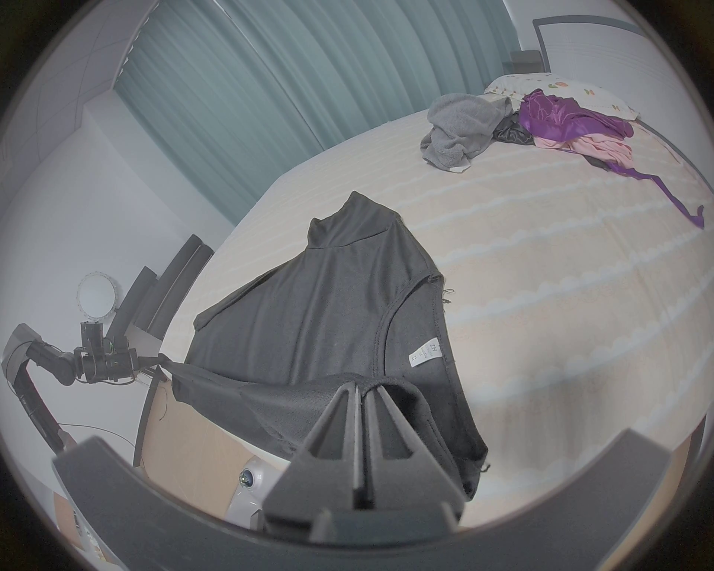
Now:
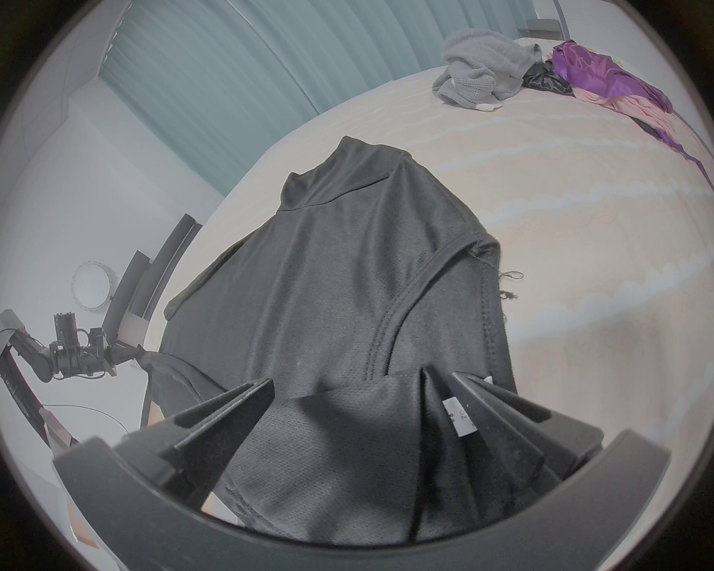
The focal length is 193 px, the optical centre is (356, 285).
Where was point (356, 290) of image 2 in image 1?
[368, 302]
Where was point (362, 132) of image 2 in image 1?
[365, 184]
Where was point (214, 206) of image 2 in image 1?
[226, 231]
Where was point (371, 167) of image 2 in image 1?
[374, 222]
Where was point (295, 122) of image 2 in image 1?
[301, 154]
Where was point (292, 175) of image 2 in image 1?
[314, 220]
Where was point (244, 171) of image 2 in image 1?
[251, 197]
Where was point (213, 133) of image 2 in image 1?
[223, 159]
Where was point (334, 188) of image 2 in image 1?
[348, 235]
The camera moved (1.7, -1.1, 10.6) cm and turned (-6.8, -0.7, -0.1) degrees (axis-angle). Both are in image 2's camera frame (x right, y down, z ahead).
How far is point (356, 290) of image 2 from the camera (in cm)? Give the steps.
In image 1: (368, 302)
Lens distortion: small
Without the rotation = (368, 302) rotated by (6.8, 0.7, 0.1) degrees = (370, 279)
Disparity in x = 370 - 356 = 14 px
Pixels from centre = 370 - 356 = 14 px
Depth = (focal length · move right - pixels from centre · move ahead) / disparity = (193 · 1.7 - 14 · 10.6) / 14 = (328.1 - 148.4) / 14 = 179.7 / 14 = 12.8 cm
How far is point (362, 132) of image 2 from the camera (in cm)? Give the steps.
In image 1: (365, 184)
Lens distortion: too large to triangulate
Estimated depth ≈ 30.4 cm
